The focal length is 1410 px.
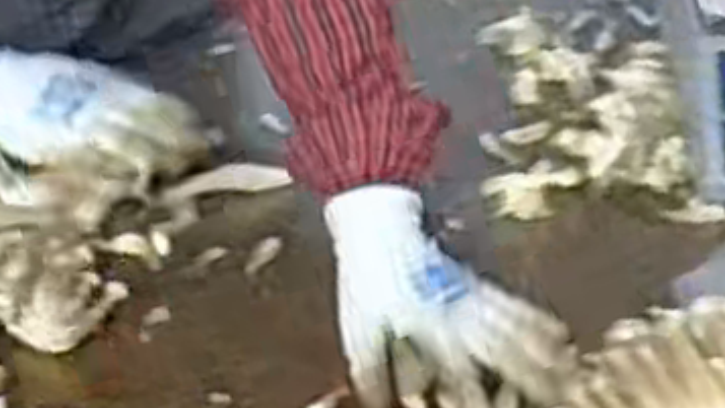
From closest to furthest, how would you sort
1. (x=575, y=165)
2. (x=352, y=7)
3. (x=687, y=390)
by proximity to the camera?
(x=687, y=390) < (x=352, y=7) < (x=575, y=165)

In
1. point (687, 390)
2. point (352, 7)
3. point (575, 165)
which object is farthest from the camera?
point (575, 165)

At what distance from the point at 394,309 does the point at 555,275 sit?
0.15 metres

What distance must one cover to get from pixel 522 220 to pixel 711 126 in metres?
0.15

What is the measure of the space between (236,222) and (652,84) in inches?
12.80

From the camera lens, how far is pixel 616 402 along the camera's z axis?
2.384ft

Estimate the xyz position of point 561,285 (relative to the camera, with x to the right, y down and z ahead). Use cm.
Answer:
(13.5, 5.5, 94.9)

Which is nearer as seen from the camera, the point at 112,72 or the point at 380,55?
the point at 380,55

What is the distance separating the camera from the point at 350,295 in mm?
862

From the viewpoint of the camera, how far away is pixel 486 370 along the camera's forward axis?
0.83 meters

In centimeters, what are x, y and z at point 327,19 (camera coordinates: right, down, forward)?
(-2.1, -11.6, 88.9)

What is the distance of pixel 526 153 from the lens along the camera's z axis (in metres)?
1.02

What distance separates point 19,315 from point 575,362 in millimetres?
340

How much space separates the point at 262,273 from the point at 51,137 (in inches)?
6.85

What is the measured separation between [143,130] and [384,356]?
24.2cm

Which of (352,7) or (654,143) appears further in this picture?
(654,143)

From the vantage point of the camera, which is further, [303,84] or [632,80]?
[632,80]

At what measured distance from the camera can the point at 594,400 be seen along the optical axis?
2.409ft

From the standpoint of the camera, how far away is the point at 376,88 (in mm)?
892

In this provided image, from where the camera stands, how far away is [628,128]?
0.99m

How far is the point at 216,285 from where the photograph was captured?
932 mm

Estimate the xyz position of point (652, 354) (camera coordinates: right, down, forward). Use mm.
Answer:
(150, 78, 719)

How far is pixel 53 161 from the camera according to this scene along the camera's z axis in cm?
95.3
